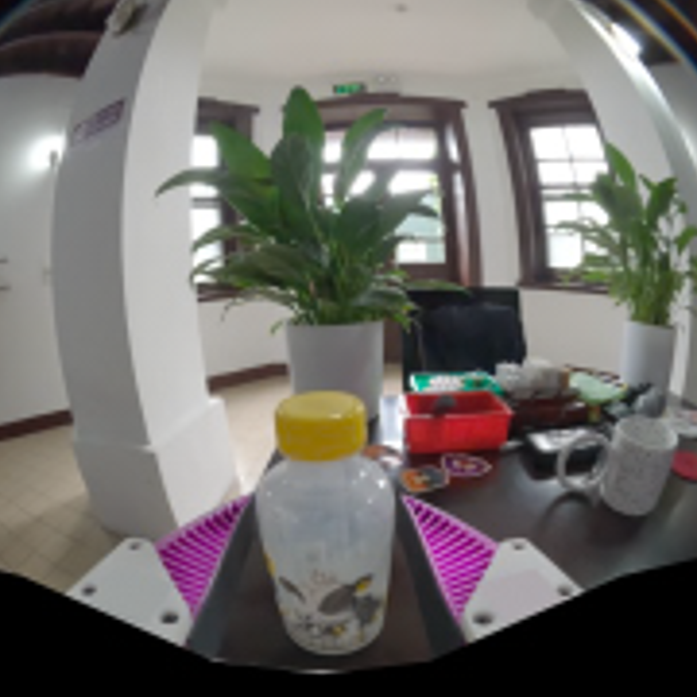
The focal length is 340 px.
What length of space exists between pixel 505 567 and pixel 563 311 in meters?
3.540

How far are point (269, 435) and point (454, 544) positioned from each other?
2168 millimetres

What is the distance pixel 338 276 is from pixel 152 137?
1.069 metres

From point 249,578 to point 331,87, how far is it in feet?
13.171

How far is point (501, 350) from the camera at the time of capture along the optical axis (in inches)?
37.09

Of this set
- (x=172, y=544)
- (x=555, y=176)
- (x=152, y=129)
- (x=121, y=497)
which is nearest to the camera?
(x=172, y=544)

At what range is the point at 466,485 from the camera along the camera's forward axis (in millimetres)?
340

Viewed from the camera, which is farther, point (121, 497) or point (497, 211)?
point (497, 211)

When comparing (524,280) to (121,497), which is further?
(524,280)

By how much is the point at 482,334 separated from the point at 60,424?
3325 mm

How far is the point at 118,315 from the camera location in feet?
2.959

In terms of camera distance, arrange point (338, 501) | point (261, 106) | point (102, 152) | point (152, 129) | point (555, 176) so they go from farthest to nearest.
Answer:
point (261, 106) > point (555, 176) > point (152, 129) > point (102, 152) > point (338, 501)

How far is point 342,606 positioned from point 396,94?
3892 millimetres

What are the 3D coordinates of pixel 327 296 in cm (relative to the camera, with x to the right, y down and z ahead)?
(-3.2, -8.0, 51.3)

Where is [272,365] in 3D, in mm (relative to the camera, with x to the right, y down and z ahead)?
(-816, 185, 3615)

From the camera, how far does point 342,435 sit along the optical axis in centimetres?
13.7

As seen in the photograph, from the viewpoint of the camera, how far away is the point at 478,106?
273.7cm

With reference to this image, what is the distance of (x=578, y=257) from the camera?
8.800ft

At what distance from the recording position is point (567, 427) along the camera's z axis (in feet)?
1.430

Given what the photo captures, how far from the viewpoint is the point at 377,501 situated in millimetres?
140

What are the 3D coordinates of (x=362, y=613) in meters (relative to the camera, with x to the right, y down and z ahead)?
(0.010, 0.141, 0.139)

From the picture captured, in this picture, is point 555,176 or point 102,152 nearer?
point 102,152

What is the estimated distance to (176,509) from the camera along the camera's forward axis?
103.3 centimetres
